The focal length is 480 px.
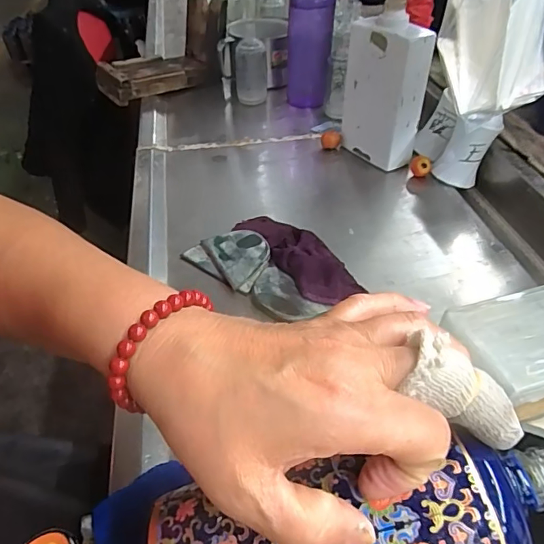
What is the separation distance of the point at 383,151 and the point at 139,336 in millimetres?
556

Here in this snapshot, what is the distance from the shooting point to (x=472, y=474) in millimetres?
197

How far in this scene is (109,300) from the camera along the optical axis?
0.21 m

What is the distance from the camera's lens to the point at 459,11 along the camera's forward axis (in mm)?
443

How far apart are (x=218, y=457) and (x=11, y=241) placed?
6.79 inches

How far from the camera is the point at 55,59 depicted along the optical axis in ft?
3.92

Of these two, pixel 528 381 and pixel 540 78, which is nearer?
pixel 528 381

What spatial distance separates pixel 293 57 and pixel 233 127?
169mm

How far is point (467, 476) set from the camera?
0.644ft

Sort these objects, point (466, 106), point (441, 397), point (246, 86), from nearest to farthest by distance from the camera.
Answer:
1. point (441, 397)
2. point (466, 106)
3. point (246, 86)

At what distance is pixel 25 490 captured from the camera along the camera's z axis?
0.890 ft

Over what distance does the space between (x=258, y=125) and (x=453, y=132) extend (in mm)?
325

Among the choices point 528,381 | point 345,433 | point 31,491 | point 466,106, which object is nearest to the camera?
point 345,433

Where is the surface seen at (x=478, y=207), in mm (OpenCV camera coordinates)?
(268, -82, 640)

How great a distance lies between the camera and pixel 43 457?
371mm

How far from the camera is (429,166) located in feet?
2.17

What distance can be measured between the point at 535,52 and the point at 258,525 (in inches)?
20.11

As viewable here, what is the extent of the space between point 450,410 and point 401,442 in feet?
0.11

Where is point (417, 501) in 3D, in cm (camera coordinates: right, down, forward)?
(5.8, 9.3, 19.4)

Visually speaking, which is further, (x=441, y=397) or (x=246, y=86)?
(x=246, y=86)

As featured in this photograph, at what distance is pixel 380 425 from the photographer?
170mm

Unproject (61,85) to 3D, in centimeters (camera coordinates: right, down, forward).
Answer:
(-54.0, -47.3, 120.8)

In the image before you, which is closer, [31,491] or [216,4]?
[31,491]
